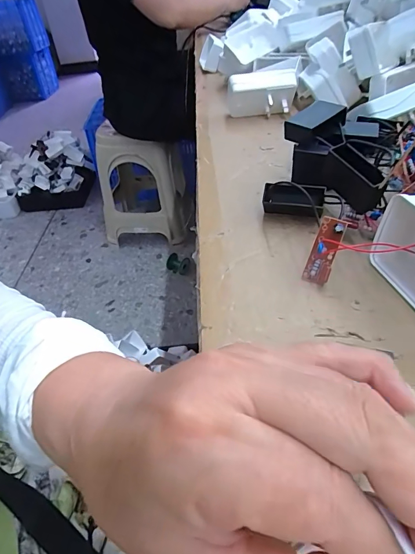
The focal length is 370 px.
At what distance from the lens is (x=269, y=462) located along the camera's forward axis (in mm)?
92

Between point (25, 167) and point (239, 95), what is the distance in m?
1.785

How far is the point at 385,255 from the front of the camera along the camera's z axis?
0.260 meters

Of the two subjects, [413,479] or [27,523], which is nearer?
[413,479]

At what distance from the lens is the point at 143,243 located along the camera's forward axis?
1.628 metres

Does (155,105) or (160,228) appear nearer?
(155,105)

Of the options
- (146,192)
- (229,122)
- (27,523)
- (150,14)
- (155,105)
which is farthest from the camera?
(146,192)

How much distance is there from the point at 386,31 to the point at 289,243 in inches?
13.70

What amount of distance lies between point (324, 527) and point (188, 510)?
0.032 m

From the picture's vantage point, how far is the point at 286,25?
0.530 m

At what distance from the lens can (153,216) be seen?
4.970 ft

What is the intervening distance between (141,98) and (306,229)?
4.222 feet

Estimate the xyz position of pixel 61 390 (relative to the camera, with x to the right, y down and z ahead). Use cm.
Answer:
(-6.3, 4.9, 16.0)

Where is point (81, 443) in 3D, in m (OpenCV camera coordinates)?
(-0.047, 0.061, 0.138)

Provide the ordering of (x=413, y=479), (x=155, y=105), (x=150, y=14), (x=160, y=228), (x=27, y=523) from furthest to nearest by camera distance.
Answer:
(x=160, y=228)
(x=155, y=105)
(x=150, y=14)
(x=27, y=523)
(x=413, y=479)

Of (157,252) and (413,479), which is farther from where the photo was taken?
(157,252)

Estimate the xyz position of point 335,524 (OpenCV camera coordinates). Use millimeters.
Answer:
(30, 58, 91)

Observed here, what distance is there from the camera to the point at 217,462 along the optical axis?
0.092 m

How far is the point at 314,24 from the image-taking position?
0.525 metres

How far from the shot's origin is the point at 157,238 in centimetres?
160.5

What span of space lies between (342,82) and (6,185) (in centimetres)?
189.9

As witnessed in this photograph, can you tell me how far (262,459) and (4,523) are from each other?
0.878ft

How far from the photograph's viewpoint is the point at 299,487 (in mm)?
91
